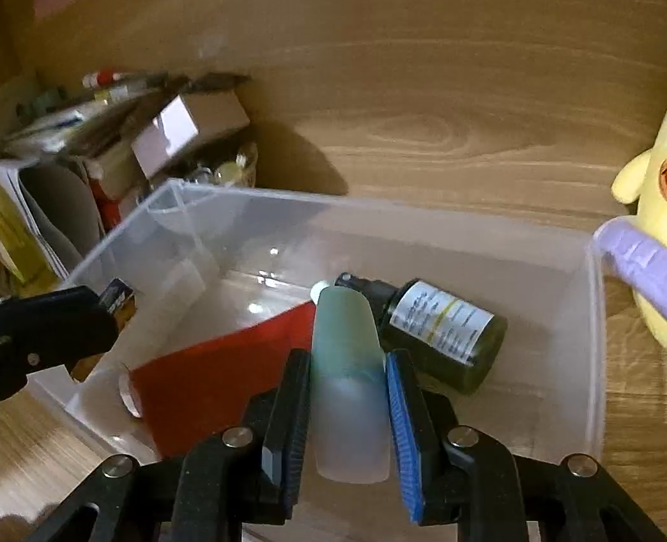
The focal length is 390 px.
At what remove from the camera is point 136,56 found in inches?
12.02

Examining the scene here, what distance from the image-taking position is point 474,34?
212 millimetres

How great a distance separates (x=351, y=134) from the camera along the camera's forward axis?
29.9cm

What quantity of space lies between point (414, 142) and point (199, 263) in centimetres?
18.4

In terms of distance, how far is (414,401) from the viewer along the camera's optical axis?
9.3cm

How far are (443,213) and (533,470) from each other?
5.11 inches

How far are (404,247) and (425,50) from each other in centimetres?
14.3

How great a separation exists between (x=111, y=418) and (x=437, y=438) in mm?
173

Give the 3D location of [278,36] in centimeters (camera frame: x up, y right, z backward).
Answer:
(17.7, -4.3, -26.0)

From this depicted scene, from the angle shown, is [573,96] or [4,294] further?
[4,294]

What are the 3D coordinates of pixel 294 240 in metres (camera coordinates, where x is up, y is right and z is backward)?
(0.018, -0.023, -0.233)

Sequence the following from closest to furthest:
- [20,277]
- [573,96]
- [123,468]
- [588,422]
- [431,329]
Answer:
[123,468]
[588,422]
[431,329]
[573,96]
[20,277]

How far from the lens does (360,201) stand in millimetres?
195

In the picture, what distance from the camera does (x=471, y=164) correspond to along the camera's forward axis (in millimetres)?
279

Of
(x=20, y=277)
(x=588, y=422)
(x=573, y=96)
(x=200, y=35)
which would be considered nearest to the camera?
(x=588, y=422)

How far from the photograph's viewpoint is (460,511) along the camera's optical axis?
0.063m

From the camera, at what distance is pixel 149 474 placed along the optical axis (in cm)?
7.2

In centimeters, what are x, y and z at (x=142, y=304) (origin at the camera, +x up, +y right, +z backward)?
(-2.2, -12.5, -23.7)

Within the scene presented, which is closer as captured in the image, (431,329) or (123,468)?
(123,468)

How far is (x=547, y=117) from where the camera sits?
230 mm

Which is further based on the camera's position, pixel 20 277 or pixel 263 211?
pixel 20 277

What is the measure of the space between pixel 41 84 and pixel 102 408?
0.444m

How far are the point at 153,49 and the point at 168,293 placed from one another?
0.752 ft
